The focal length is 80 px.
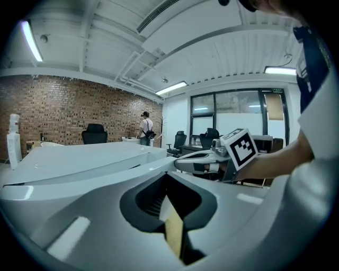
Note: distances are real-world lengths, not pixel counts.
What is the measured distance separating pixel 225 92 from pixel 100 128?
368.4cm

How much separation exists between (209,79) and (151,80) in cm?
199.3

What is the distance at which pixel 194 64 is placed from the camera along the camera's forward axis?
163.4 centimetres

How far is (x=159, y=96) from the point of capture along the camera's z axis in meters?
3.492

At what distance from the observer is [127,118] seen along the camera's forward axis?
8.435 feet

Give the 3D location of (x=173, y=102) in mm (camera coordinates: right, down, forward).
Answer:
(225, -1409, 3358)

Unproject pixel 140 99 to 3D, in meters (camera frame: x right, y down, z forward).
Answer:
(-1.085, -1.384, 2.895)

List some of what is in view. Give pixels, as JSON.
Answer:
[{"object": "white door", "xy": [79, 159]}]

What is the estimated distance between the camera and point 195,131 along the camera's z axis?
9.745ft

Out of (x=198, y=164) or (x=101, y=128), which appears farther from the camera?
(x=101, y=128)

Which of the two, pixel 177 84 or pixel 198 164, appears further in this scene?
pixel 177 84

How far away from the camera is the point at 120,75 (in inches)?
76.06

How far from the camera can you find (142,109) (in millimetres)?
2965

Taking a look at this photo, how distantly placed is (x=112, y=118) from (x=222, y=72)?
3.617 meters

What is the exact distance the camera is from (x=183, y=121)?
3.094 m

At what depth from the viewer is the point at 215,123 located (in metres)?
2.481

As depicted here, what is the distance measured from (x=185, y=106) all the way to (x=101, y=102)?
2.914 meters

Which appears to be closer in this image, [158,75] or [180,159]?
[180,159]
